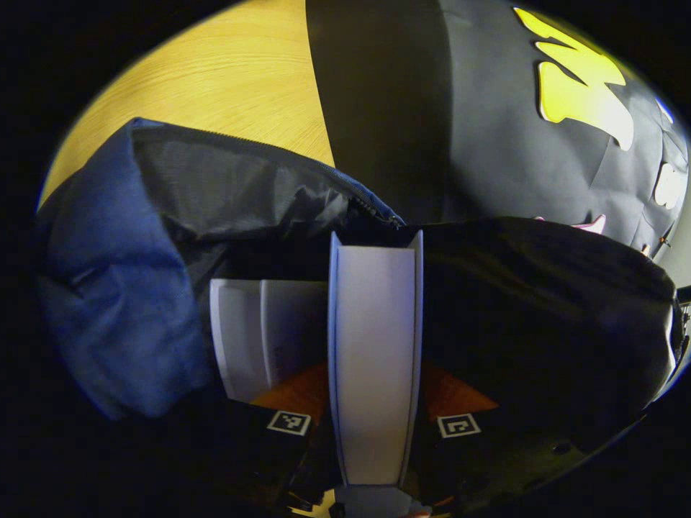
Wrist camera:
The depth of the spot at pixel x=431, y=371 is 108 mm.
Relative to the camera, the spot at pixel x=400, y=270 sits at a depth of 90 mm.
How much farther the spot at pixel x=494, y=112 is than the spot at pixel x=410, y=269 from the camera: 119 mm.
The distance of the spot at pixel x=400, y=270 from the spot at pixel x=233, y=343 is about 100 mm.
